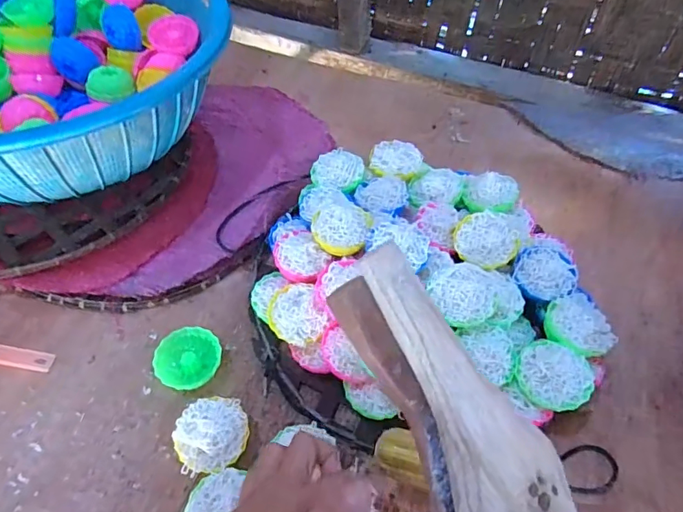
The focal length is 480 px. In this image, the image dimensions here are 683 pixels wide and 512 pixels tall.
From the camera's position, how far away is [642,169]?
0.653 metres

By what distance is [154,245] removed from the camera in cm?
51.9

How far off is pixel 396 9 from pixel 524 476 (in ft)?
2.714

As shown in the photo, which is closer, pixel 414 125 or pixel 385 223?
pixel 385 223

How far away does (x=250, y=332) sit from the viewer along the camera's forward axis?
0.487 m

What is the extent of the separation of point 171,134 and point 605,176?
55.2 centimetres

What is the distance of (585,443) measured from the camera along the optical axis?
0.447 metres

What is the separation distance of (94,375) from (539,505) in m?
0.400

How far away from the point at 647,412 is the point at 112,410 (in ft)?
1.663

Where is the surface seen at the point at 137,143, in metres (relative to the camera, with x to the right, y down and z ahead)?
(-0.203, -0.112, 0.469)

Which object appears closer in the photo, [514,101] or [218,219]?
[218,219]

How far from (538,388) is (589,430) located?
0.096m

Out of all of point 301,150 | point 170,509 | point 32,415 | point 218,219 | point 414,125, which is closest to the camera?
point 170,509

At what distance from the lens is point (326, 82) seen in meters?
0.766

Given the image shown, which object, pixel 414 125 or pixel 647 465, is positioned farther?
pixel 414 125

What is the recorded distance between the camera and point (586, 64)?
78.8 centimetres

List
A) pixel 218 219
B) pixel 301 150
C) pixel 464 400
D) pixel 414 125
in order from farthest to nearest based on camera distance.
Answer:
pixel 414 125
pixel 301 150
pixel 218 219
pixel 464 400

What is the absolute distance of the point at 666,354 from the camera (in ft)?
1.645

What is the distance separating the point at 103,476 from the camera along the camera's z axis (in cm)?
40.0

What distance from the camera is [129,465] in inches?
16.11

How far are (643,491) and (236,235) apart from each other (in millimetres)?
451

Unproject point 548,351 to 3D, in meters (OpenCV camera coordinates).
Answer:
(0.180, 0.083, 0.420)

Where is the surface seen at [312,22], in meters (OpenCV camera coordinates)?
(-0.058, -0.456, 0.927)
